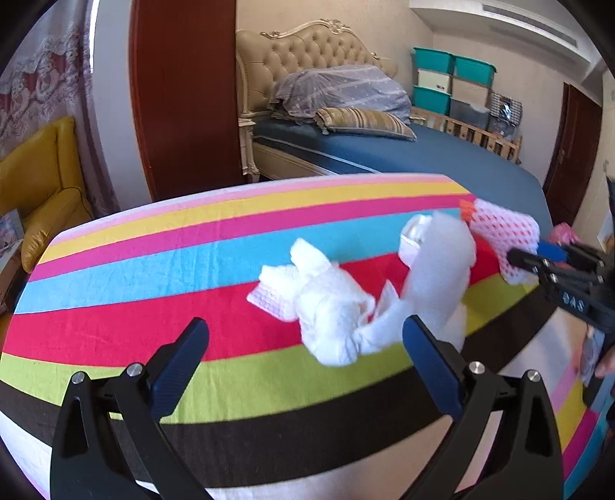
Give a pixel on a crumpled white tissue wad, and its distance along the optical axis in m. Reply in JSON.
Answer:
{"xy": [326, 308], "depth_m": 0.130}

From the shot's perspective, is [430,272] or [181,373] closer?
[181,373]

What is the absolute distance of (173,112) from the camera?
0.42 metres

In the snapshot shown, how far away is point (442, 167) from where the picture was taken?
878 millimetres

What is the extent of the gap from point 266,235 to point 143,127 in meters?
0.46

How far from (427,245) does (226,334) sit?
0.15m

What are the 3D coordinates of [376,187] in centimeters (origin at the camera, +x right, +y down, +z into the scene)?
(10.7, -10.4, 35.2)

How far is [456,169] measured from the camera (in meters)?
0.89

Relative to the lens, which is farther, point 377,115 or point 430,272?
point 377,115

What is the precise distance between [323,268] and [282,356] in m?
0.07

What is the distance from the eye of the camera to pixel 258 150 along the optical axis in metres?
1.64

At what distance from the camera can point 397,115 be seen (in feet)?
5.55

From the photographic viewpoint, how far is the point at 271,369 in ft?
0.47

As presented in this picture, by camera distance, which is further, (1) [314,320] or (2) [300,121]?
(2) [300,121]

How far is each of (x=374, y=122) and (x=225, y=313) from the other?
4.313 ft

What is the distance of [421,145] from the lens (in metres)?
1.17

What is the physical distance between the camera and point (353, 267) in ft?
0.72

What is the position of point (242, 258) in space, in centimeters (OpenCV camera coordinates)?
(-6.3, 0.4, 22.4)
